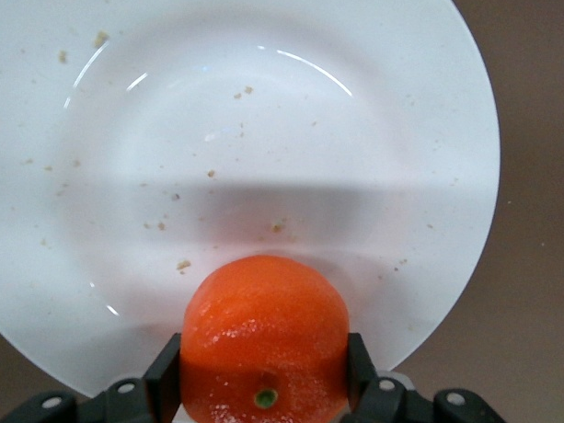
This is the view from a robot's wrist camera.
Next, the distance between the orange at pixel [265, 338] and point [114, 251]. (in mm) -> 91 mm
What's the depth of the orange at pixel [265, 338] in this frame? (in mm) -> 122 mm
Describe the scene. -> A black two-fingered gripper is at the bottom of the view, with a shiny orange, round fruit-like object between its fingers. Behind it is a white plate scattered with small crumbs, resting on a plain brown surface.
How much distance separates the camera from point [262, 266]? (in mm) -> 148 mm
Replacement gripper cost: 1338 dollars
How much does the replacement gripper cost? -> 1338 dollars
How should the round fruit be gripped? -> Gently, without squeezing hard
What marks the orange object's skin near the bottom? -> A small green spot
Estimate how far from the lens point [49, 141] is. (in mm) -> 146 mm
